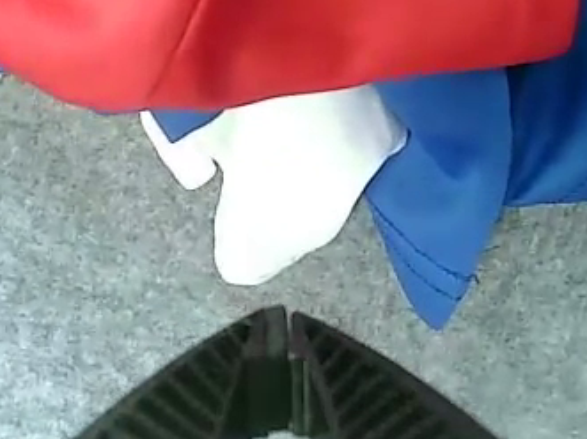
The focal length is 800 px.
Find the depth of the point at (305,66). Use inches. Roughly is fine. 6 inches
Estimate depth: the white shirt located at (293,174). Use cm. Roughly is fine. 20 centimeters
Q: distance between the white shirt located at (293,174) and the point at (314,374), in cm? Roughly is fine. 9 centimeters
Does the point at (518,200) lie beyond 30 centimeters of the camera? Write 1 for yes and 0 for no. 0
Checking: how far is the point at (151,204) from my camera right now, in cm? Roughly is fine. 25 centimeters
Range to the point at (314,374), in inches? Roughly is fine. 5 inches
